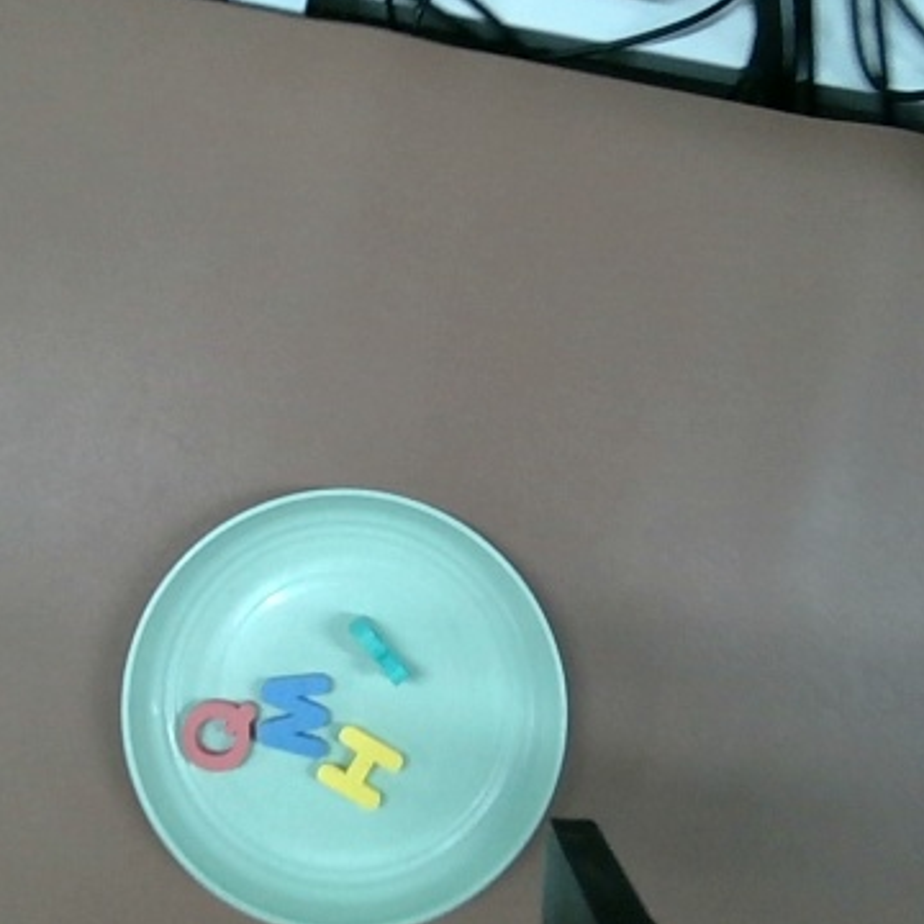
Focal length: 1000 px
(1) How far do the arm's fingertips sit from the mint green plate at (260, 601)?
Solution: It's 30.7 cm.
